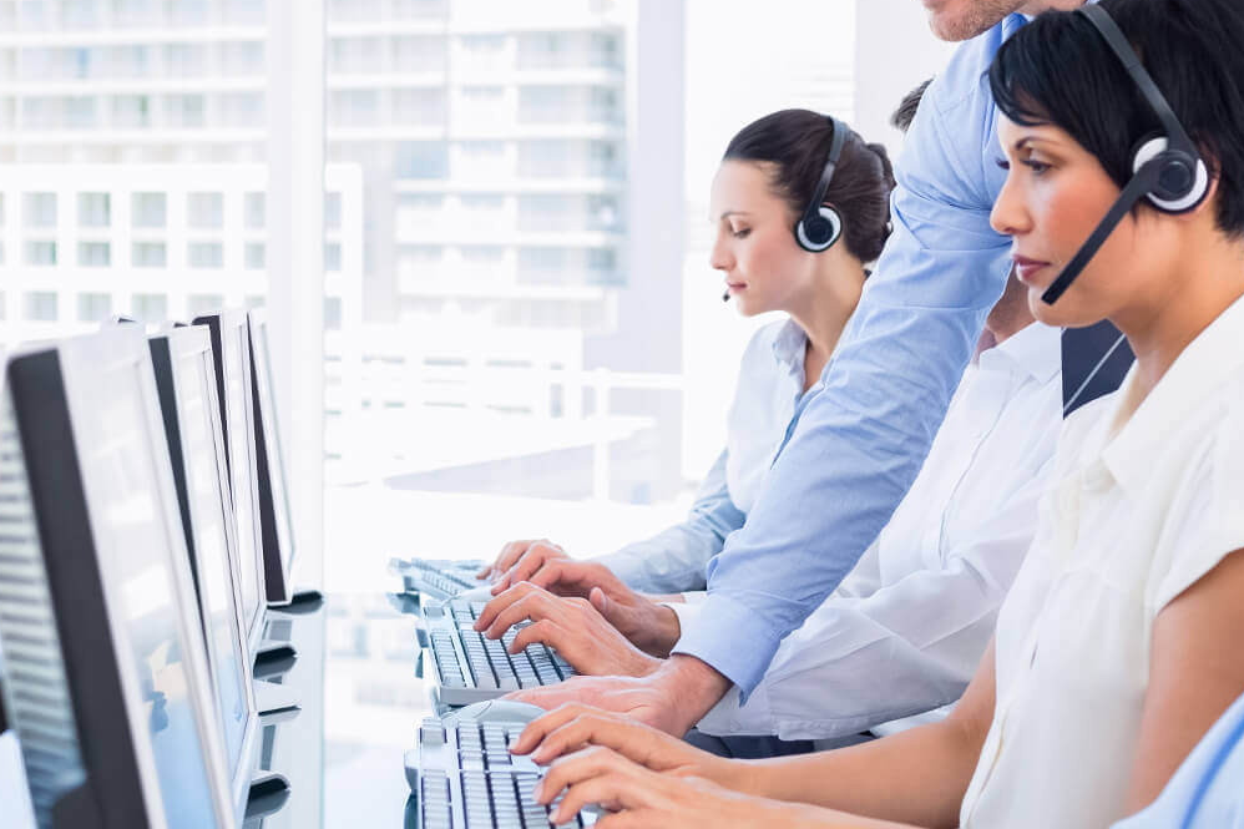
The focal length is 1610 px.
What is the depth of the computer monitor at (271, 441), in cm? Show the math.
Edges: (258, 311), (284, 606)
Actual size ~ 37.4 cm
Apparent size = sqrt((284 - 258)**2 + (606 - 311)**2) = 296 px
Distance = focal length * actual size / apparent size = 1610 * 37.4 / 296 = 203.4 cm
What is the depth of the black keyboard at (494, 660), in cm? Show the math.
Edges: (432, 661), (572, 667)
Actual size ~ 14.7 cm
Apparent size = sqrt((572 - 432)**2 + (667 - 661)**2) = 140 px
Distance = focal length * actual size / apparent size = 1610 * 14.7 / 140 = 169.1 cm
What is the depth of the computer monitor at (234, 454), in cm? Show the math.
Edges: (207, 314), (258, 638)
Actual size ~ 35.9 cm
Apparent size = sqrt((258 - 207)**2 + (638 - 314)**2) = 328 px
Distance = focal length * actual size / apparent size = 1610 * 35.9 / 328 = 176.2 cm
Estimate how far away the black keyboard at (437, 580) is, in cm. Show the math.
Edges: (390, 567), (484, 569)
Actual size ~ 13.0 cm
Apparent size = sqrt((484 - 390)**2 + (569 - 567)**2) = 94 px
Distance = focal length * actual size / apparent size = 1610 * 13.0 / 94 = 222.7 cm
